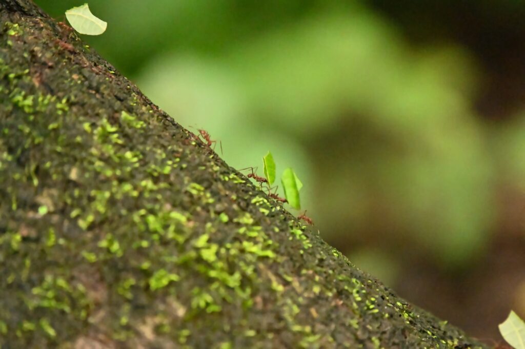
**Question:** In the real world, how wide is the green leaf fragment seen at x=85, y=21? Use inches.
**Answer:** Roughly 0.3 inches.

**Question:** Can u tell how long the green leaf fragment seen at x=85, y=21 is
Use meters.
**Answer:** I'd guess 0.015 meters.

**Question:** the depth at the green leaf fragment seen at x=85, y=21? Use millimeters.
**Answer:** Looks like 195 millimeters.

